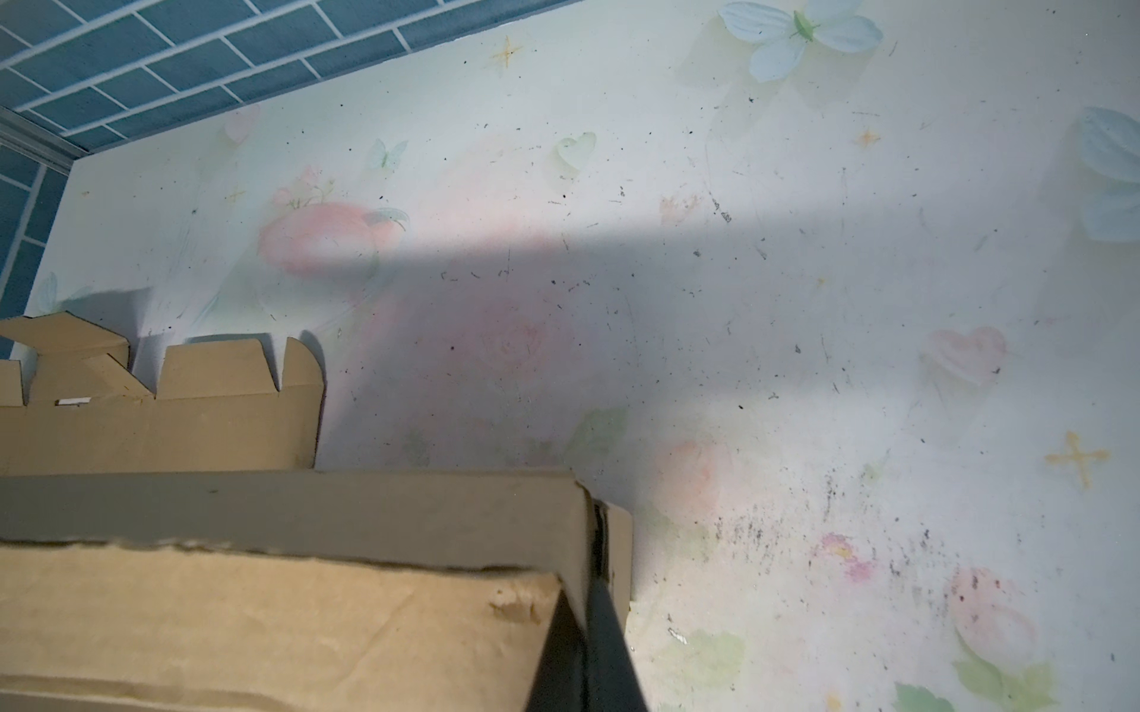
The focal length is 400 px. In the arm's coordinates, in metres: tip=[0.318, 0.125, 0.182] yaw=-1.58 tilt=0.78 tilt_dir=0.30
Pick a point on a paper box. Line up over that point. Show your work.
Paper box: pixel (219, 419)
Going straight down, the gripper lands at: (655, 532)
Offset right in the image ≈ -0.391 m
Offset up in the image ≈ 0.083 m
Image right, in the arm's axes = (cos(yaw), sin(yaw)) = (cos(-1.58), sin(-1.58)) = (-0.009, -1.000)
Image up, in the arm's axes = (-sin(yaw), cos(yaw)) = (1.000, -0.009)
Move = offset right · image right + offset up · image up = -0.391 · (-0.009, -1.000) + 0.083 · (1.000, -0.009) = (0.087, 0.390) m
Goal = tip + move = (0.318, 0.125) + (0.087, 0.390) = (0.405, 0.515) m
Length of the move = √(0.087² + 0.390²) = 0.400 m
Lined up already (within 0.02 m)? 0.400 ≥ 0.02, so no
